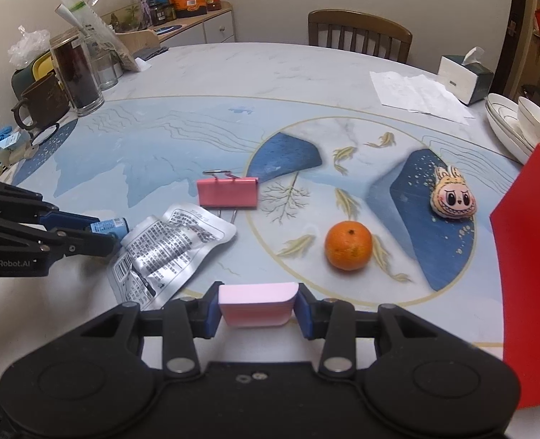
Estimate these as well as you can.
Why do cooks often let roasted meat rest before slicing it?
Resting helps the meat hold on to more of its juices when it is cut.
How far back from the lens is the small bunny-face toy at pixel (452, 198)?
From the lens, the small bunny-face toy at pixel (452, 198) is about 20.8cm away.
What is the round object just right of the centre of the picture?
It is a small orange fruit that looks like a mandarin.
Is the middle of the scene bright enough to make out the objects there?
Yes, the middle of the scene is well lit and the objects there are easy to make out.
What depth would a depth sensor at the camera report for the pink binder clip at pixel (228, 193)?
Looking through the camera, the pink binder clip at pixel (228, 193) is about 22.5cm away.
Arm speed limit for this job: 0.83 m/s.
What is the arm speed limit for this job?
0.83 m/s
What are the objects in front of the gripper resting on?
A table with a decorative patterned top
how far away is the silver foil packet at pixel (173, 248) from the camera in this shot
From the lens, the silver foil packet at pixel (173, 248) is about 19.6cm away.
